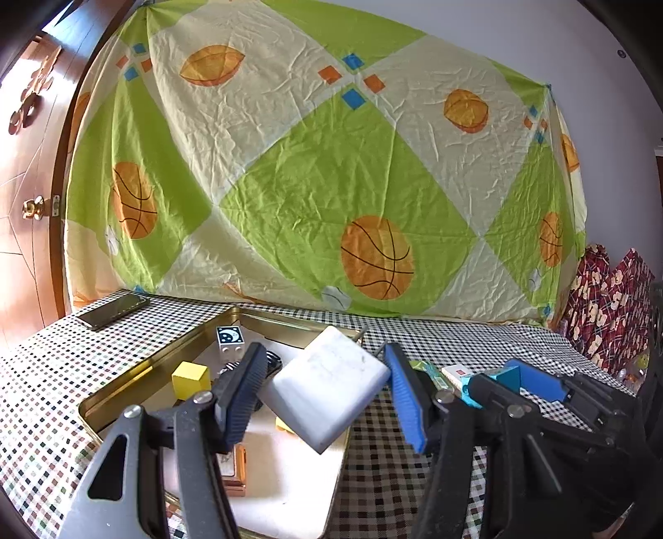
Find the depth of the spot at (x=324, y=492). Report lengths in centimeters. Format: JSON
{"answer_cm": 14.2}
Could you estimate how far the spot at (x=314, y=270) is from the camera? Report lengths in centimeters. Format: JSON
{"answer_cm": 47.7}
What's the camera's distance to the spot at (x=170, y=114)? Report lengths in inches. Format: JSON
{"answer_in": 14.1}
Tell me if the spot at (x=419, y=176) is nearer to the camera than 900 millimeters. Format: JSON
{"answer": true}
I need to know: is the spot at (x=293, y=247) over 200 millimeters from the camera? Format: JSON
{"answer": true}
